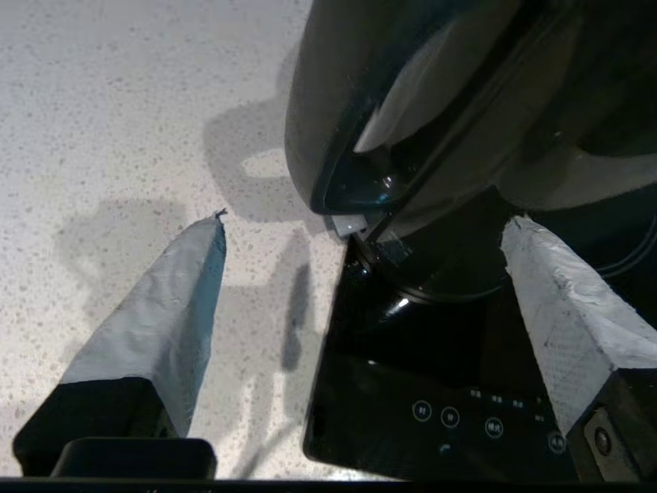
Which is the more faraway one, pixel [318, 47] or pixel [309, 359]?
Pixel [309, 359]
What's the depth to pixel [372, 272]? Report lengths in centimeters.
30.5 centimeters
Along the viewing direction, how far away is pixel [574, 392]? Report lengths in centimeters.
9.2 centimeters
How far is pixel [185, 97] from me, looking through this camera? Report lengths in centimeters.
33.4 centimeters
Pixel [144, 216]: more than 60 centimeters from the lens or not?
No
